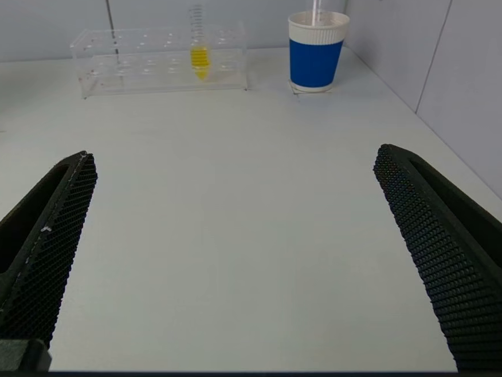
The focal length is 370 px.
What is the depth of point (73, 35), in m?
0.654
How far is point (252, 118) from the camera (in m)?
0.461
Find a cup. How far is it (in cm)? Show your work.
Location: (317, 40)
Opposite edges: (319, 15), (319, 91)
Size in pixels = 91 - 15 = 76 px
Actual size ≈ 10.1 cm
Distance = focal length × actual size / size in pixels = 370 × 10.1 / 76 = 49.2 cm
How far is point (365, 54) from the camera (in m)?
0.590
